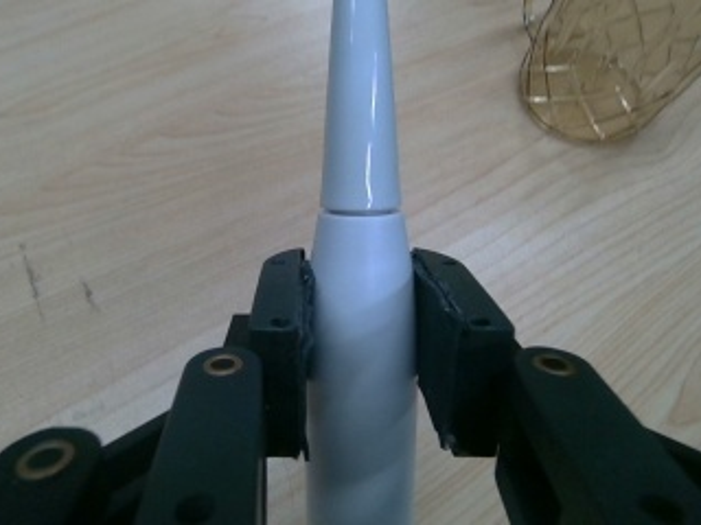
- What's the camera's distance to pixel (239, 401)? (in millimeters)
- 63 mm
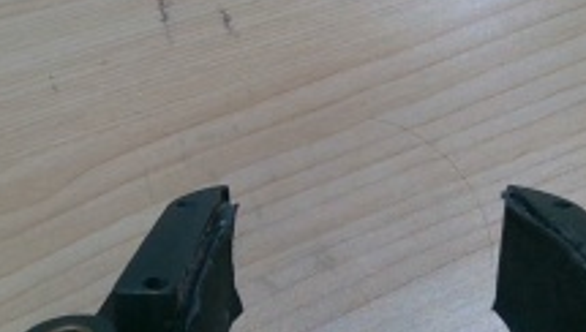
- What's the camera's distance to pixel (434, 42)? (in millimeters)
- 196 mm
